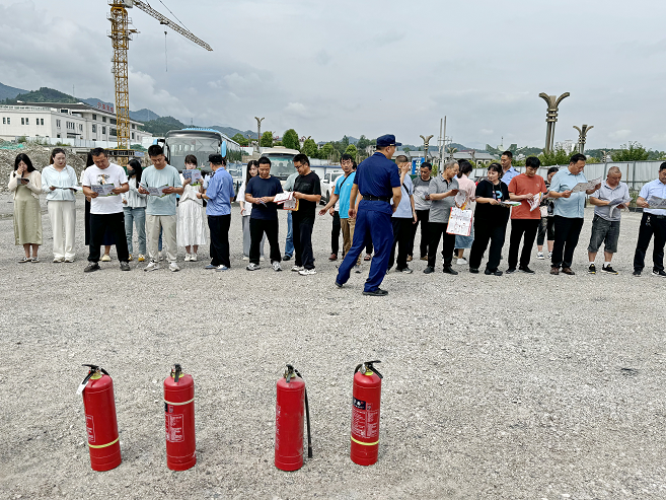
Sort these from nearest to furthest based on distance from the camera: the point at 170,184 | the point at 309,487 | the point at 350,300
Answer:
1. the point at 309,487
2. the point at 350,300
3. the point at 170,184

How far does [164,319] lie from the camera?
543 centimetres

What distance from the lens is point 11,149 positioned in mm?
45289

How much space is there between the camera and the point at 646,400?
12.2ft

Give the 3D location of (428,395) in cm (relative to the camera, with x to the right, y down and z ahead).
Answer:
(75, 114, 374)

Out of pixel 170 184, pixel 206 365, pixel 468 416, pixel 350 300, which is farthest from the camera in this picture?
pixel 170 184

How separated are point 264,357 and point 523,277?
5273 millimetres

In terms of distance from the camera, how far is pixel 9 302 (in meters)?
6.03

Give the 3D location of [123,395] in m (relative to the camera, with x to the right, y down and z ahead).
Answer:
(-1.61, 1.11, 3.67)

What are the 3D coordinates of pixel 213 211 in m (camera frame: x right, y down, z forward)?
(-2.04, -0.66, 8.16)

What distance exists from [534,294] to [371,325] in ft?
9.50

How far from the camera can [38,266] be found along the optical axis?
8.17 metres

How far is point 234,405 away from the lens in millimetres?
3542

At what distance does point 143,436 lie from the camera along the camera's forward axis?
315cm

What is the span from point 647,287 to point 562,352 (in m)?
3.79

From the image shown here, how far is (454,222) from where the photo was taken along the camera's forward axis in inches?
319

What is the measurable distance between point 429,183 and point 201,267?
441 cm

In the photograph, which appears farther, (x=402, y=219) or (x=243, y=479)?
(x=402, y=219)

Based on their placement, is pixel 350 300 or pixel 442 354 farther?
pixel 350 300

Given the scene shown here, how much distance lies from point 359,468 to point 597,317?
425 cm

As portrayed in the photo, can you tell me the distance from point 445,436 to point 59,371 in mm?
3209

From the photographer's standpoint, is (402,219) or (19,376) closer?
(19,376)

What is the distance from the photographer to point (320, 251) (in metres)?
10.6
